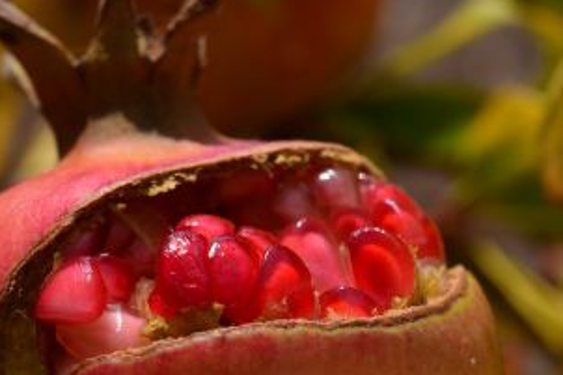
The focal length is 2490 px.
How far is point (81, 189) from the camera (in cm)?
30.7
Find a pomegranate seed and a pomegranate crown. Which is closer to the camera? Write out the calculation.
Pomegranate seed: pixel (103, 334), depth ≈ 30.5 cm
Pomegranate crown: pixel (116, 66), depth ≈ 33.8 cm
Compare the depths: 30.5 < 33.8
Closer: pomegranate seed
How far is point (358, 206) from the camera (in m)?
0.33
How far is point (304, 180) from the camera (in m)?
0.33
